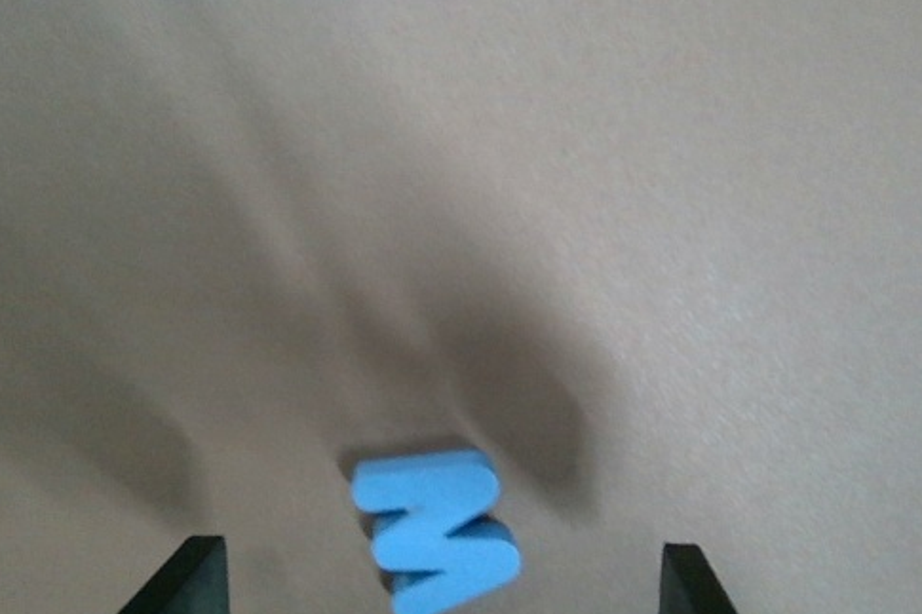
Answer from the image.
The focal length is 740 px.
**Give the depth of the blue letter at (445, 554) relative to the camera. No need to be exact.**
Around 16 centimetres.

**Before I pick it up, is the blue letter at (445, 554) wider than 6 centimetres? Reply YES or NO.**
NO

